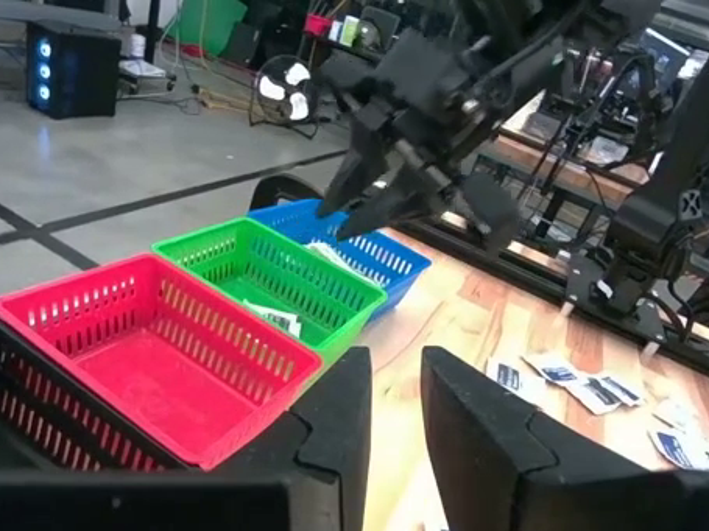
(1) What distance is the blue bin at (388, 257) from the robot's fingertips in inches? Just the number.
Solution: 16.2
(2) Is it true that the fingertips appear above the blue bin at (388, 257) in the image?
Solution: no
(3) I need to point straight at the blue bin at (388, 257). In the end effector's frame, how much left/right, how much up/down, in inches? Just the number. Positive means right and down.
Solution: 1.0, 3.7
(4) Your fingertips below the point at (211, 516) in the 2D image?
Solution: no
